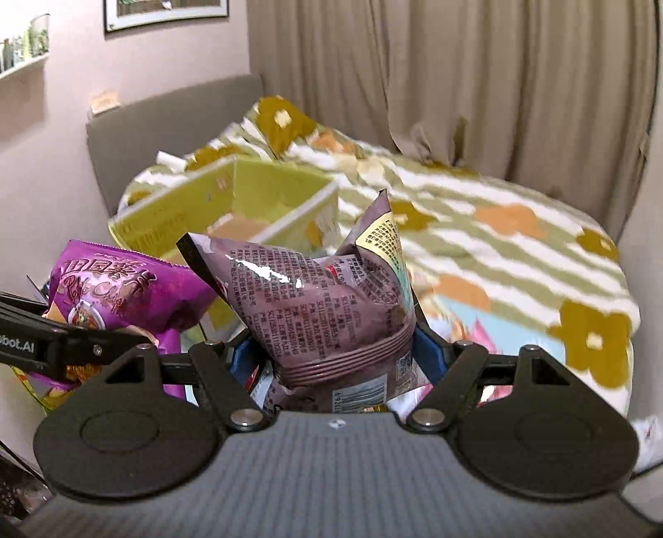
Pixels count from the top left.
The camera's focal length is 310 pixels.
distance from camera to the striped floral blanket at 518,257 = 77 centimeters
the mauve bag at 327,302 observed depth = 11 centimeters
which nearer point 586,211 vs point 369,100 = Point 586,211
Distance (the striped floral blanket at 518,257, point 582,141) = 73 centimeters
